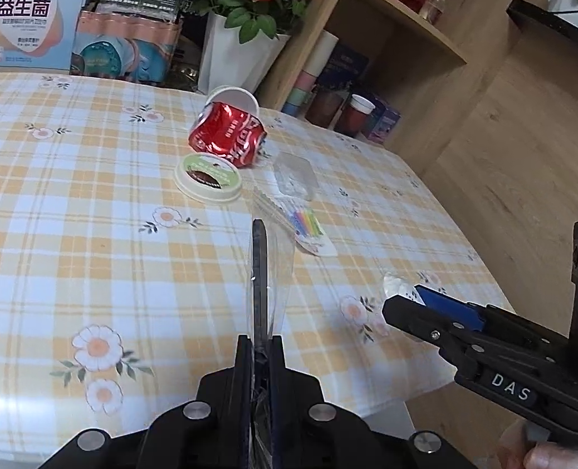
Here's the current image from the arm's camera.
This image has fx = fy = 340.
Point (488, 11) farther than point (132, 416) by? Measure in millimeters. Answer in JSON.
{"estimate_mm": 455}
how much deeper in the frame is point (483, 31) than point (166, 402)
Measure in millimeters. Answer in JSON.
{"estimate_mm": 464}
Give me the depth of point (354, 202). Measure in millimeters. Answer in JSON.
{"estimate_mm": 568}
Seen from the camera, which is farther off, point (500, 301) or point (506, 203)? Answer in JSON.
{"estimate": "point (506, 203)"}
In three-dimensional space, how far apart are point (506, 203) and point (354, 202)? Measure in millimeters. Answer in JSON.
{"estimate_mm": 493}
